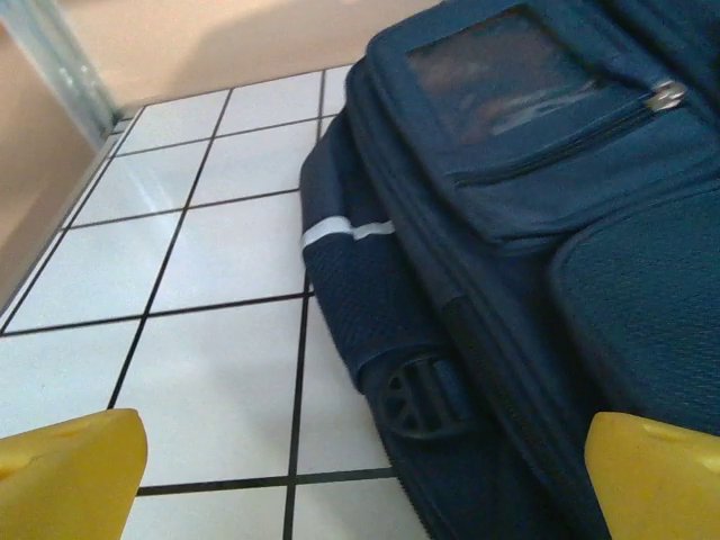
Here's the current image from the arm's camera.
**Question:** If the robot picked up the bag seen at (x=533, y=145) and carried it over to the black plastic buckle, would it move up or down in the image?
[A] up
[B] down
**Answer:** [B]

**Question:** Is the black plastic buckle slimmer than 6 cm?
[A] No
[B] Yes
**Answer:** [B]

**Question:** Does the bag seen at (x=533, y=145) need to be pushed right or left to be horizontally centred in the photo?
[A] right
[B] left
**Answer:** [B]

